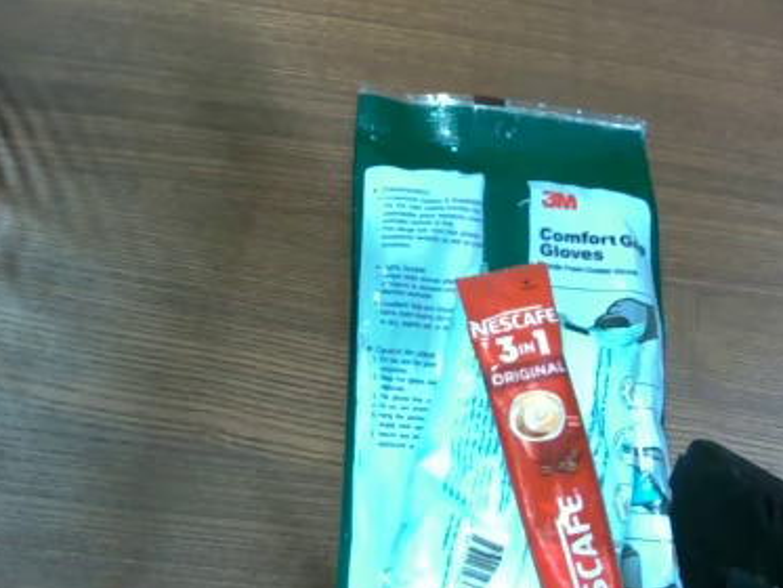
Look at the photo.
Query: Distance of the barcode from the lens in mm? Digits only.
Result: 221
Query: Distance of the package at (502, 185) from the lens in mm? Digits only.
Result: 292
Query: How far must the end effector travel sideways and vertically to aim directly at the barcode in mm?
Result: right: 52, down: 116
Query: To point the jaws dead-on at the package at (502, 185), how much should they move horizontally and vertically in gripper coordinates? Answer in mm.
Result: right: 76, down: 35
